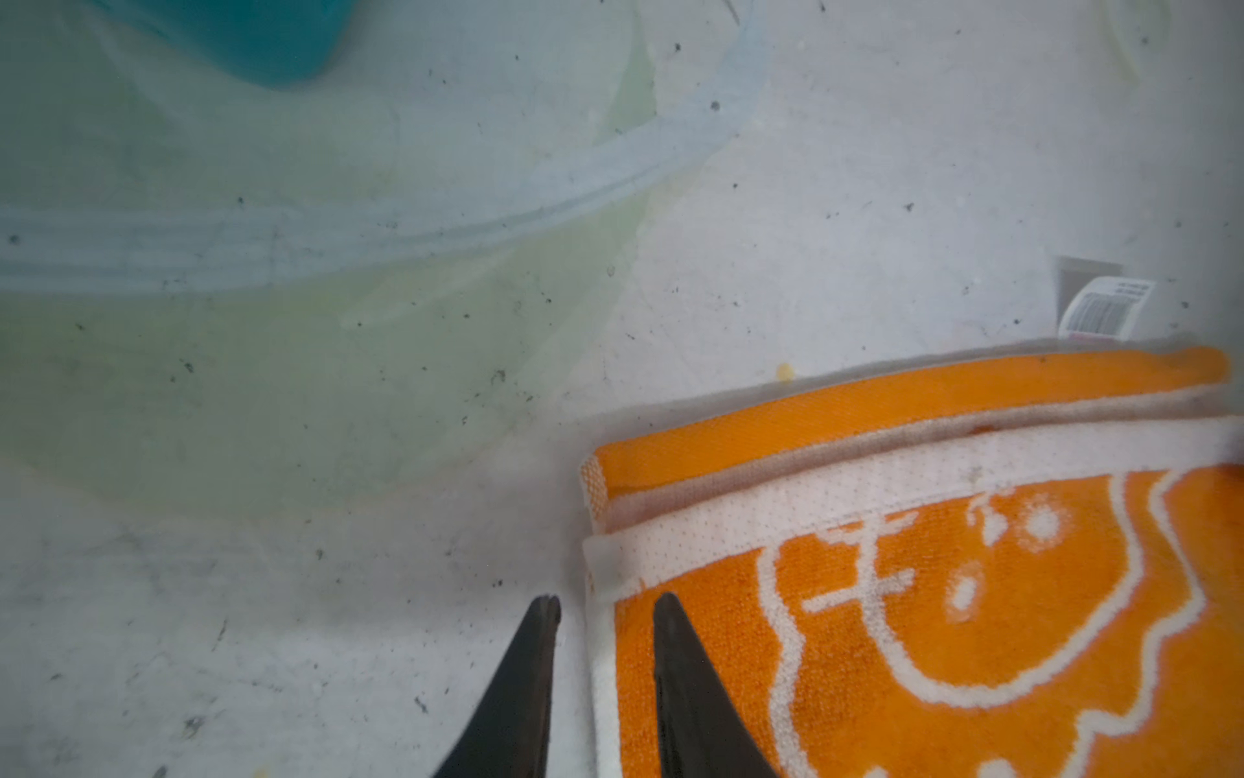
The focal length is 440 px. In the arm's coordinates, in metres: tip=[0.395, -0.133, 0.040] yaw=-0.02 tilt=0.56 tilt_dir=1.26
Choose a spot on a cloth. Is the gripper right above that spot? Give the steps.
Cloth: pixel (941, 640)
Going straight down, the gripper lands at: (587, 584)
Gap right in the picture: about 0.108 m
Gap up in the picture: about -0.022 m
Picture right, in the arm's axes = (cos(yaw), sin(yaw)) = (cos(-0.02), sin(-0.02)) = (1.000, -0.020)
Picture up, in the arm's axes = (-sin(yaw), cos(yaw)) = (0.020, 1.000)
Move = gap right * picture right + gap up * picture up = 0.108 * (1.000, -0.020) + (-0.022) * (0.020, 1.000) = (0.108, -0.024) m
Target = tip + move = (0.395, -0.133) + (0.108, -0.024) = (0.503, -0.157) m
Length of the move = sqrt(0.108^2 + (-0.024)^2) = 0.111 m
Lined up (within 0.02 m)? 0.111 >= 0.02, so no
